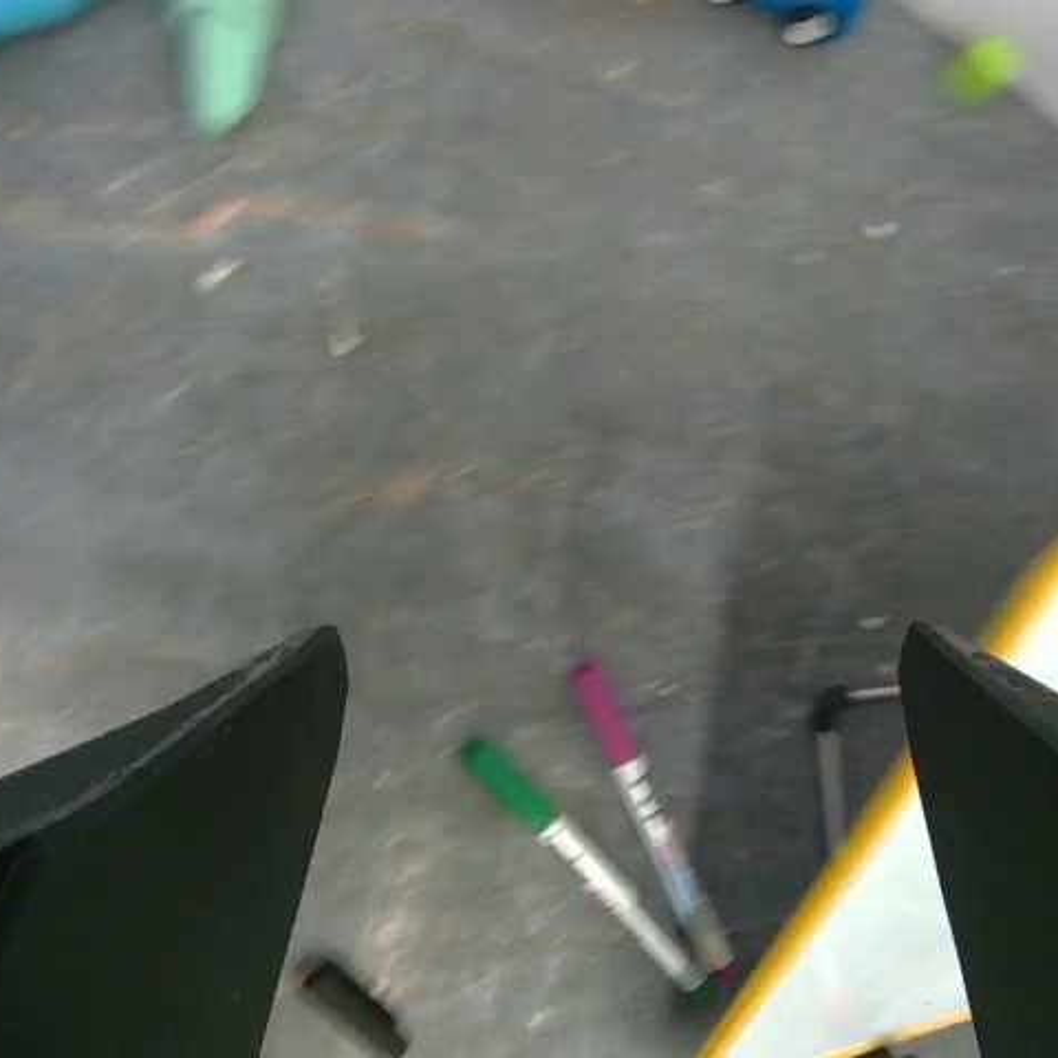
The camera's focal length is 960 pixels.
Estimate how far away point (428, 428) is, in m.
0.35
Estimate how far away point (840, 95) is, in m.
0.49
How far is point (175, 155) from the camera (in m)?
0.32
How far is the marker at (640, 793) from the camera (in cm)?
39.3
